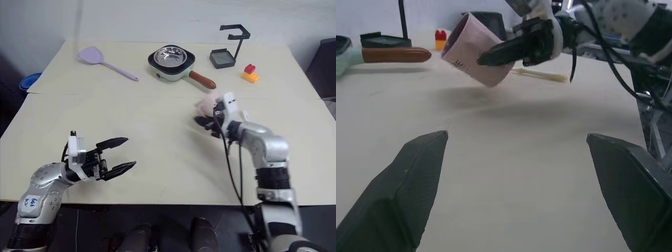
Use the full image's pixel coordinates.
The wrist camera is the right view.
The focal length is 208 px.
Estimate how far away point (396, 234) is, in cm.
6.1
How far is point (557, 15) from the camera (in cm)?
31.5
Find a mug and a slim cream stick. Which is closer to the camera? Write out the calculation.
Mug: at (477, 57), depth ≈ 32.1 cm
Slim cream stick: at (540, 76), depth ≈ 50.5 cm
Compare the depths: 32.1 < 50.5
Answer: mug
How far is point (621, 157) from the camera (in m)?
0.074
